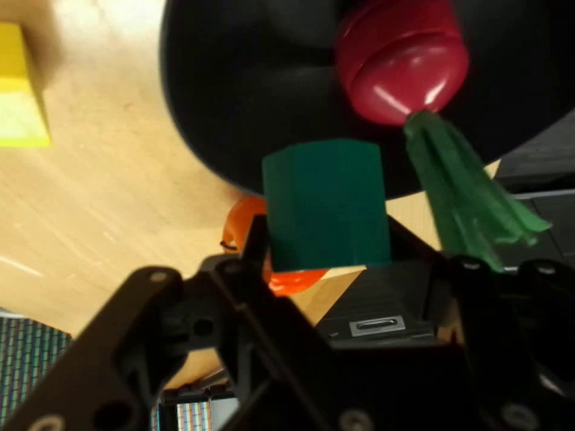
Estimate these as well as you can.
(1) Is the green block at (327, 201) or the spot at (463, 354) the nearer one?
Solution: Depth-wise, of the green block at (327, 201) and the spot at (463, 354), the nearer is the spot at (463, 354).
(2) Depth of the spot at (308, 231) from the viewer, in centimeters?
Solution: The spot at (308, 231) sits 14.1 centimeters from the camera.
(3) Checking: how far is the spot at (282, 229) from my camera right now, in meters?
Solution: The range from the camera to the spot at (282, 229) is 0.144 meters.
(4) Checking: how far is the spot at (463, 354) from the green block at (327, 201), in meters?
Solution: The direct distance between the spot at (463, 354) and the green block at (327, 201) works out to 0.064 meters.
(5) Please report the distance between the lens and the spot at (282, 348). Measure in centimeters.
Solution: From where the picture was taken, the spot at (282, 348) is about 8.4 centimeters away.
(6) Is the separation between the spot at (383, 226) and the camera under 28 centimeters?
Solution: yes
